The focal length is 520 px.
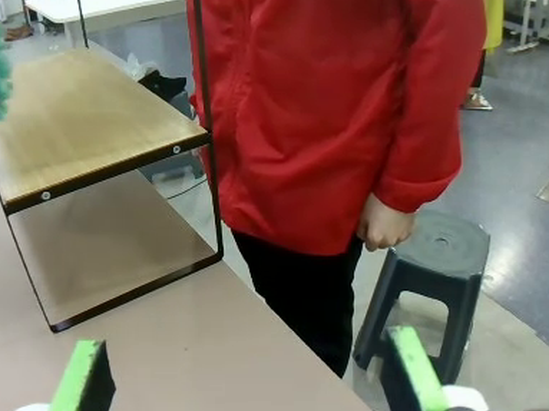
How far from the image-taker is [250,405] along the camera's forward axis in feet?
1.386

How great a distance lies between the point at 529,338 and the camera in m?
1.421

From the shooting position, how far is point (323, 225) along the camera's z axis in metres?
0.643

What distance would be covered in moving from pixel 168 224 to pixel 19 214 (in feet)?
0.719

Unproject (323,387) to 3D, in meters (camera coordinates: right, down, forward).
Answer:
(0.045, 0.161, 0.439)

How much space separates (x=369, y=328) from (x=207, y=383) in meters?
0.942

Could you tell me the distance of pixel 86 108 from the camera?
55.3cm

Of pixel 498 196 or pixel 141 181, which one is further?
pixel 498 196

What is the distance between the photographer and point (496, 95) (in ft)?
9.836

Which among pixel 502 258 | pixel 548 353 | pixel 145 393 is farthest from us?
pixel 502 258

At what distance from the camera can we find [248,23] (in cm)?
57.3

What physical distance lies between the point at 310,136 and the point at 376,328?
85.3 cm

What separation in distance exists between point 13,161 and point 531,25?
15.740 feet

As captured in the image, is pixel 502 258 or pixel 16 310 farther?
pixel 502 258

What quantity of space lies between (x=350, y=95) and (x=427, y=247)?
2.629ft

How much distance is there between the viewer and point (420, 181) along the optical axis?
57.6cm

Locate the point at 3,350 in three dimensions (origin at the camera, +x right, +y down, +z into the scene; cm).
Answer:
(-27.3, 15.0, 46.1)

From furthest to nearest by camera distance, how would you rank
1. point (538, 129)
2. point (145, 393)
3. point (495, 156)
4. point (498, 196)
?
point (538, 129), point (495, 156), point (498, 196), point (145, 393)

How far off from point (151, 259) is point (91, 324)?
11.6cm

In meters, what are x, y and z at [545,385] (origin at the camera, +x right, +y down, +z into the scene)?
(0.783, 0.512, 1.277)

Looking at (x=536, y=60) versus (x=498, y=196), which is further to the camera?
(x=536, y=60)

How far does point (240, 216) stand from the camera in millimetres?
713

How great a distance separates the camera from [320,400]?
427mm
